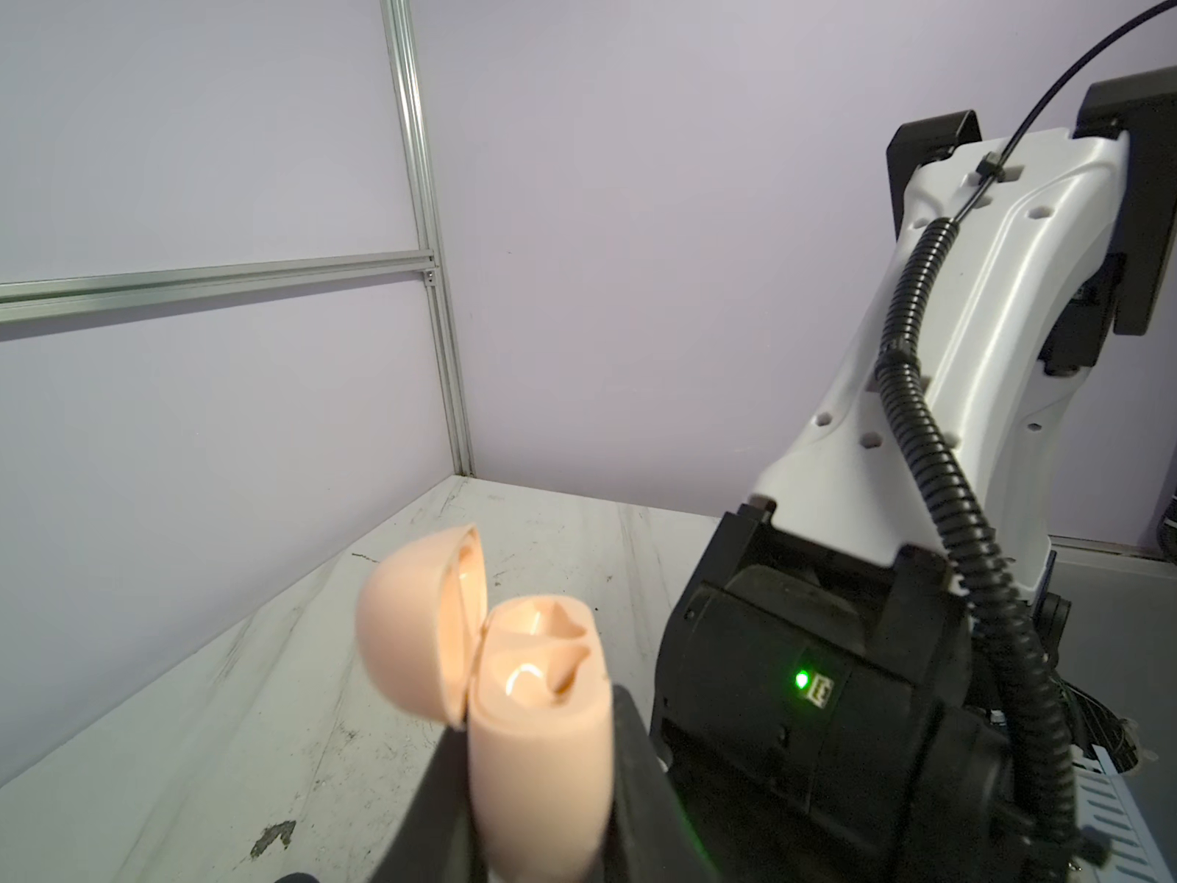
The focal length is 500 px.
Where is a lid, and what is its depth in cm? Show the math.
Pixel: (419, 617)
Endpoints: (357, 604), (481, 629)
Span in pixels = √((481 - 357)² + (629 - 604)²) = 126 px
Physical span ≈ 1.9 cm
Distance from the camera = focal length · physical span / span in pixels = 500 · 1.9 / 126 = 7.5 cm
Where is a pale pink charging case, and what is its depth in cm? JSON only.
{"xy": [507, 675], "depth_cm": 7.1}
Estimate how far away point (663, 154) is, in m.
0.70
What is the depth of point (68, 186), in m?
0.47
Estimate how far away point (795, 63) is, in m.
0.60
